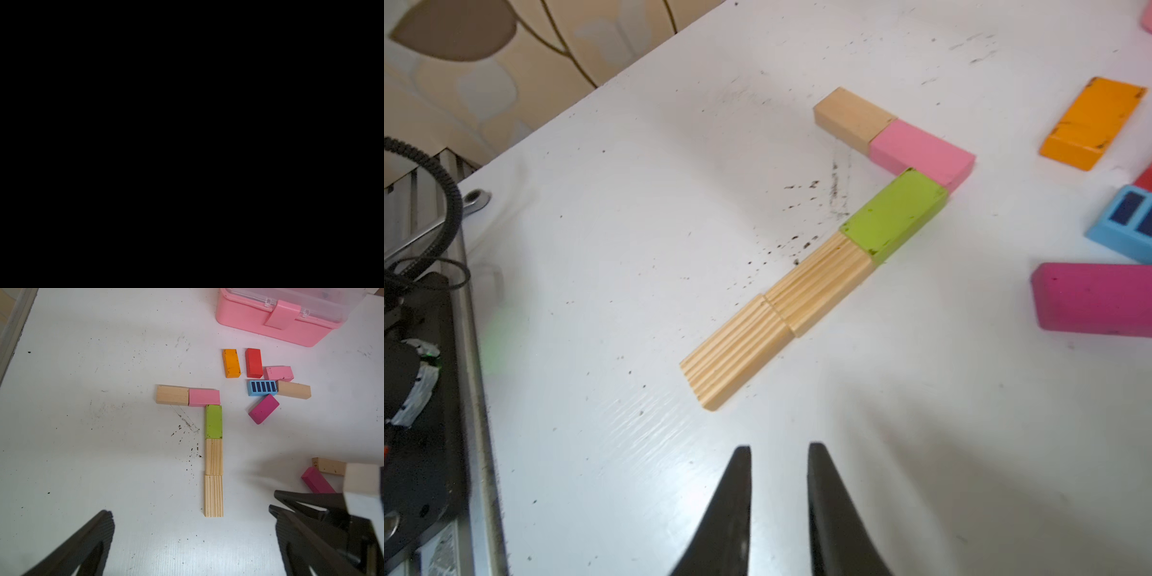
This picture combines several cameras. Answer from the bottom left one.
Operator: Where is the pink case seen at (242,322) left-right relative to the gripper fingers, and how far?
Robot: right 4.1 in
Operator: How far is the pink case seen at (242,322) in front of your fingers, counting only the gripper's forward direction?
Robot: approx. 14.2 in
